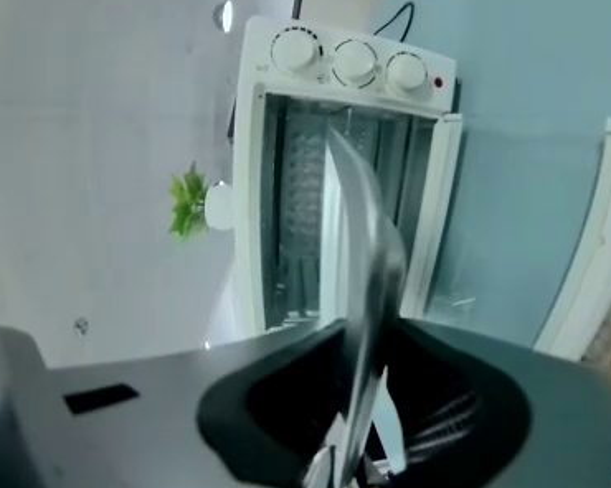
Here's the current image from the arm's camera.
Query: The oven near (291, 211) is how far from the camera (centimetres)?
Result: 53.5 cm
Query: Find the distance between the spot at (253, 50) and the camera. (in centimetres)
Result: 20.8 cm
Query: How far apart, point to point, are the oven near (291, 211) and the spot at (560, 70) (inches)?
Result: 19.6 in
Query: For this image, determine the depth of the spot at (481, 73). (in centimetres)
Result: 20.1 cm
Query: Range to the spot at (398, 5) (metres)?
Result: 0.400 m
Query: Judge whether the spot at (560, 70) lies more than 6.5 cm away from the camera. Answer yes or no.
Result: yes
